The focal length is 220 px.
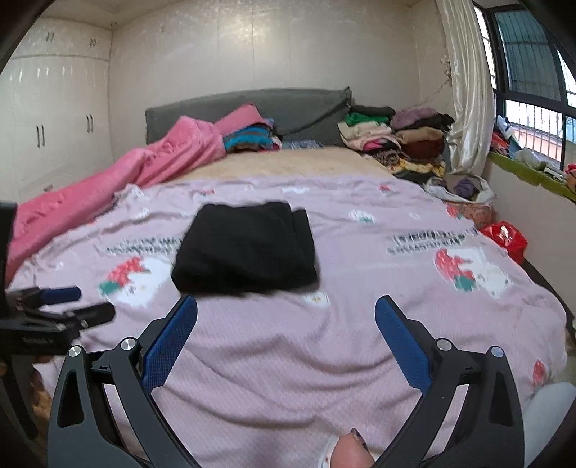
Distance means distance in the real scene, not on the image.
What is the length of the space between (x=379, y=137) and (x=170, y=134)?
61.92 inches

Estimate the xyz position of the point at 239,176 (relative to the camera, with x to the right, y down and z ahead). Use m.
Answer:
(-0.213, -0.272, 0.958)

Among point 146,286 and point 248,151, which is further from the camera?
point 248,151

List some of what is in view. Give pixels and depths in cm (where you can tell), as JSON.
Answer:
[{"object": "grey headboard", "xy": [288, 108], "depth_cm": 185.9}, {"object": "red bag", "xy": [504, 234]}, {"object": "pink blanket", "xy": [119, 187], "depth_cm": 70.6}]

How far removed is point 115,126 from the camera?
75.76 inches

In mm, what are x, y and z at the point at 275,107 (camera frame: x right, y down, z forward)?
(-100, -1239, 1857)

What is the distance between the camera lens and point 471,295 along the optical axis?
0.771 feet

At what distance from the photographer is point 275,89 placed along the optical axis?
1.881 m

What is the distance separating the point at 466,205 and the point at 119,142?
357.6 centimetres

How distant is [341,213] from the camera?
511 mm

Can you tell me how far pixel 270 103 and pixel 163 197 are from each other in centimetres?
170.3

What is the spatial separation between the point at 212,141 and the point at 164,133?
3.063ft

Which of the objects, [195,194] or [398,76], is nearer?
[195,194]

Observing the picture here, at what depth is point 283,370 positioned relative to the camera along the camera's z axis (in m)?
0.178

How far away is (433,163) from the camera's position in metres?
1.489

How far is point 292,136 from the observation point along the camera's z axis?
1.931 meters

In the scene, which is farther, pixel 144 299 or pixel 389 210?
pixel 389 210

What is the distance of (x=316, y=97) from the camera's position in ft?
6.012
